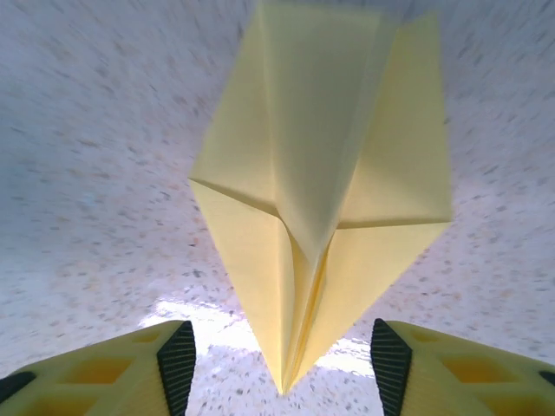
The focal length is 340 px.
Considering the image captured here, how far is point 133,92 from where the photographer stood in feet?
0.580

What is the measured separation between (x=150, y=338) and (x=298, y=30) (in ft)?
0.476

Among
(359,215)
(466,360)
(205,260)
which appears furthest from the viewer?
(205,260)

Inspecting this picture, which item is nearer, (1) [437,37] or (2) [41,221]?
(1) [437,37]

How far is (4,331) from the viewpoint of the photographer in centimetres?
20.3

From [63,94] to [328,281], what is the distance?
16.9cm

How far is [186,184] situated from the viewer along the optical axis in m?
0.181

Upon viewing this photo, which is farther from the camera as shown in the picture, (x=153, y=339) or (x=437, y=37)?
(x=437, y=37)

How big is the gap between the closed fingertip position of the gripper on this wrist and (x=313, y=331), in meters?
0.082

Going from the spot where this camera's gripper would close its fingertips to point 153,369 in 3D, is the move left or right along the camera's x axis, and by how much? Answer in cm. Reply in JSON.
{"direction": "left", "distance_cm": 2.7}

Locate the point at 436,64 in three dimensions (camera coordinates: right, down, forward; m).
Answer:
(0.076, -0.071, 0.162)

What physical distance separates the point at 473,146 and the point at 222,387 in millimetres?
190

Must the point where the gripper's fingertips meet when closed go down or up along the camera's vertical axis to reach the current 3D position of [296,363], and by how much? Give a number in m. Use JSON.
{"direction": "down", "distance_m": 0.046}

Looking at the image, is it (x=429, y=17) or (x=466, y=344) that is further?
(x=429, y=17)

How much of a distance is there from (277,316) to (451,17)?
17.1cm

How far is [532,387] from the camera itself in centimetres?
5.7

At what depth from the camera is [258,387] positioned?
19.5 cm

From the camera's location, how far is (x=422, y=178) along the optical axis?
0.157 meters

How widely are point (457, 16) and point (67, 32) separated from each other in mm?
196

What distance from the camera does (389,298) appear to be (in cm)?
18.2

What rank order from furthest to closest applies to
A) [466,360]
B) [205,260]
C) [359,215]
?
[205,260]
[359,215]
[466,360]

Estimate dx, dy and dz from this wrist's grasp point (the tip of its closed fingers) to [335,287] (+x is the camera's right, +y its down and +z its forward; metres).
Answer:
(0.026, 0.002, 0.069)

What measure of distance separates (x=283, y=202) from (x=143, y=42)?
0.358 ft

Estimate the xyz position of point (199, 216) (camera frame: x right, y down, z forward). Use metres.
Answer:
(-0.043, 0.003, 0.183)

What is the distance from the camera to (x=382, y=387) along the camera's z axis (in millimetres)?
88

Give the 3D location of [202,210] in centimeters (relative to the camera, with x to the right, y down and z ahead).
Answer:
(-4.0, -0.1, 17.9)

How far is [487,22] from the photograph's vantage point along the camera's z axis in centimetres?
15.9
